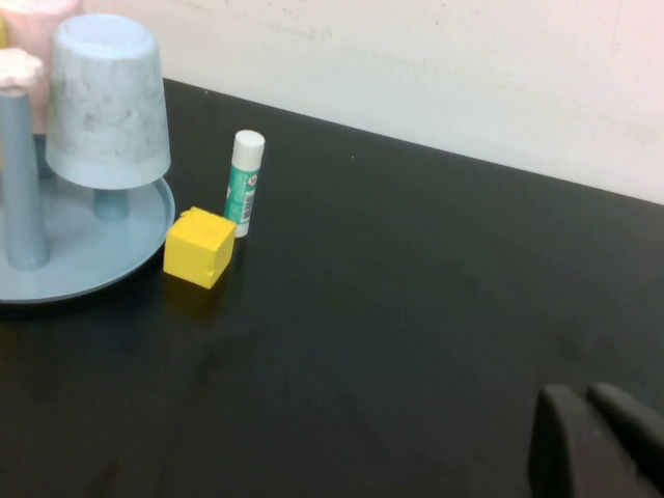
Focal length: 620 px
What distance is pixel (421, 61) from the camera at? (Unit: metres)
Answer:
The range from the camera to pixel (421, 61) is 0.521 m.
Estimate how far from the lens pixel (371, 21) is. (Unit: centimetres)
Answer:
The camera is separated from pixel (371, 21) by 50.5 cm.
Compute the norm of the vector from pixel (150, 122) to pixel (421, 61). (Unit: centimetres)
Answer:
As the crow flies, pixel (150, 122) to pixel (421, 61) is 27.2 cm.
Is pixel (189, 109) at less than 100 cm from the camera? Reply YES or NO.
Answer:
YES
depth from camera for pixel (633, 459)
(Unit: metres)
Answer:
Seen from the camera, pixel (633, 459) lies at a depth of 0.087 m.
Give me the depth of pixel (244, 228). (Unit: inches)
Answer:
The estimated depth of pixel (244, 228) from the camera is 16.4 in.
